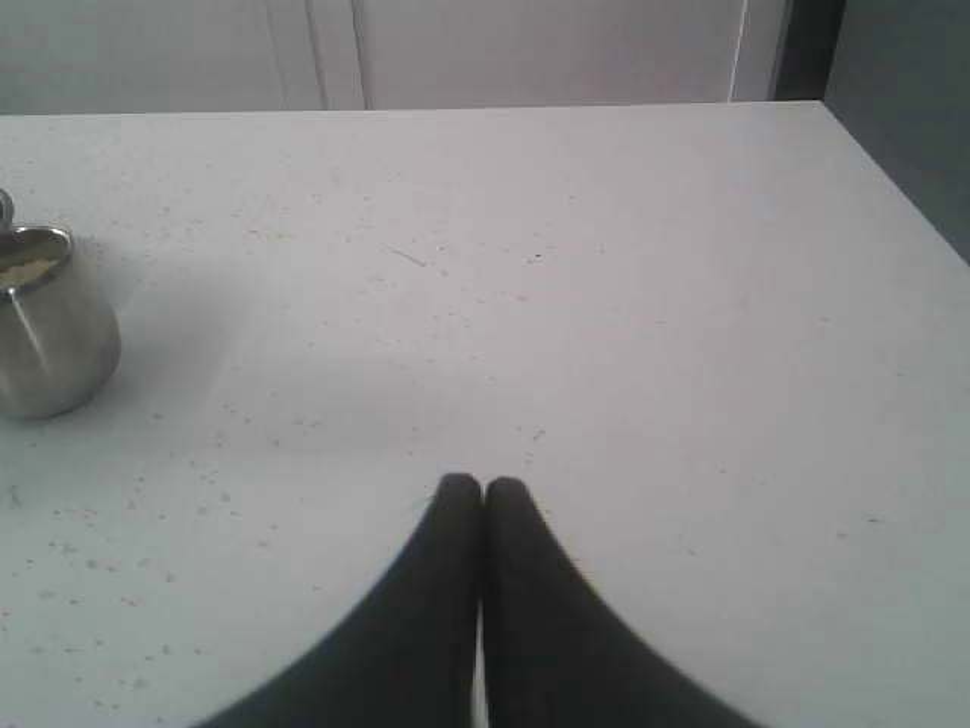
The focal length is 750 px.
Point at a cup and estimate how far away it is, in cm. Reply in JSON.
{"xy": [53, 326], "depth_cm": 34.1}
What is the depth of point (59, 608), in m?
0.290
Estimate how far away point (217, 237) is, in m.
0.522
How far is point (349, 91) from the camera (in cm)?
78.3
